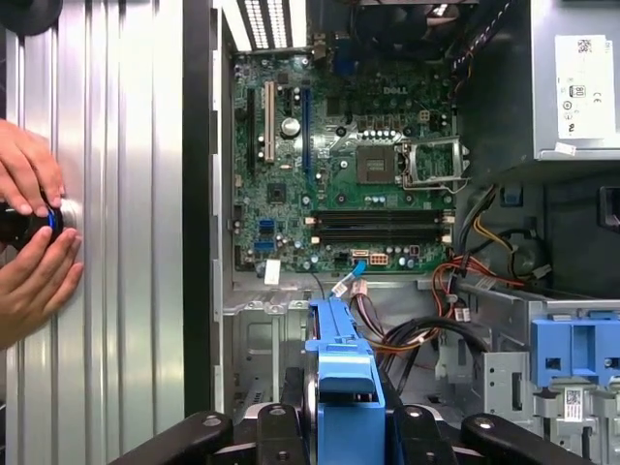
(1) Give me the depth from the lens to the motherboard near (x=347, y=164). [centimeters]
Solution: 42.9 centimeters
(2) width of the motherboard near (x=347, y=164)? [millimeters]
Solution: 247 millimeters
